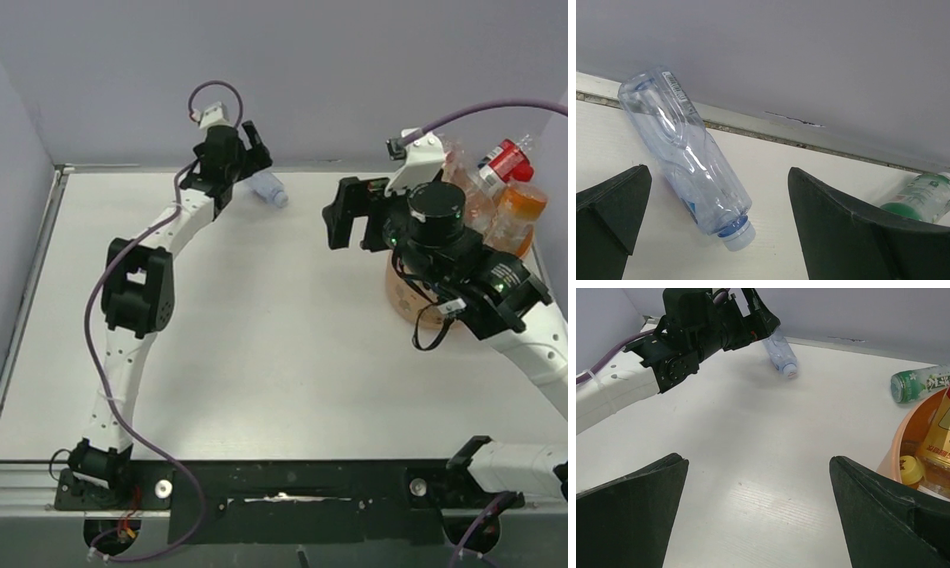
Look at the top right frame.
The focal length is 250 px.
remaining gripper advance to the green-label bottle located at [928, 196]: 9.3 cm
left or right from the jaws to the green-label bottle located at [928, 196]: Right
